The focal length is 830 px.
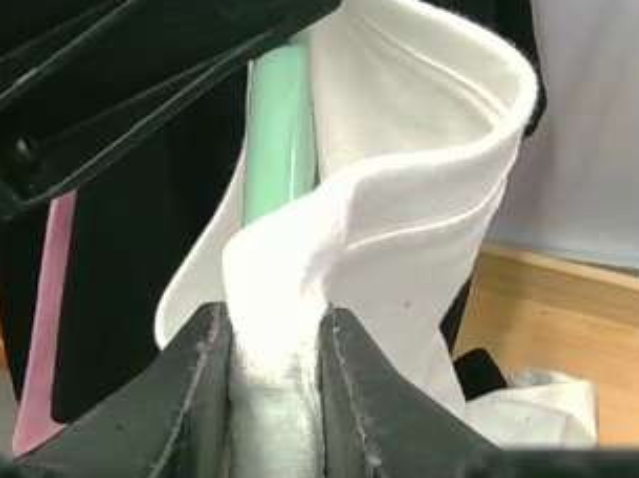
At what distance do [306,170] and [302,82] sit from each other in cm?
2.1

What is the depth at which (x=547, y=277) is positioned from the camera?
2.537 ft

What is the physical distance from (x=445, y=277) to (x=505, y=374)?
1.853ft

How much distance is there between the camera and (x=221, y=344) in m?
0.124

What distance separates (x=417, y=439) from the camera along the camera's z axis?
8.5cm

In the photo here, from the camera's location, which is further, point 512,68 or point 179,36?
point 512,68

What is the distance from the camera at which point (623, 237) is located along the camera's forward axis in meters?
0.840

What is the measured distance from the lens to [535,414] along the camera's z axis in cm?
65.4

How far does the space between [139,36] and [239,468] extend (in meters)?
0.084

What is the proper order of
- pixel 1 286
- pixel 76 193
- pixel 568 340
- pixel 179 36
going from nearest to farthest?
pixel 179 36 → pixel 76 193 → pixel 1 286 → pixel 568 340

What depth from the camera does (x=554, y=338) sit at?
75.7cm

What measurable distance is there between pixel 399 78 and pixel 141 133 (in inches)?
2.66

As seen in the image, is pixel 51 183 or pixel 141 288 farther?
pixel 141 288

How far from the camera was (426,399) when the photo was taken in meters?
0.099

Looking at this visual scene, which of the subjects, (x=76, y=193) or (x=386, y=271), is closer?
(x=386, y=271)

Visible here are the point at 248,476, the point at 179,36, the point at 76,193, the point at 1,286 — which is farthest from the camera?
the point at 1,286

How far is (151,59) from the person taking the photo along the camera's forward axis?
161mm

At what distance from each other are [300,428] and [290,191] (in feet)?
0.152

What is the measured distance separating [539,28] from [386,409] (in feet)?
2.246

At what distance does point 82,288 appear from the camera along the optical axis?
1.186ft

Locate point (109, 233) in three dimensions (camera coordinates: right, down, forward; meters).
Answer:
(-0.090, -0.002, 0.349)

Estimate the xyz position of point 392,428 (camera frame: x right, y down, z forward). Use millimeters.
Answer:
(8, 20, 89)

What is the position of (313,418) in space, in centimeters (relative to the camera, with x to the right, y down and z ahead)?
(-0.1, 2.8, 12.8)
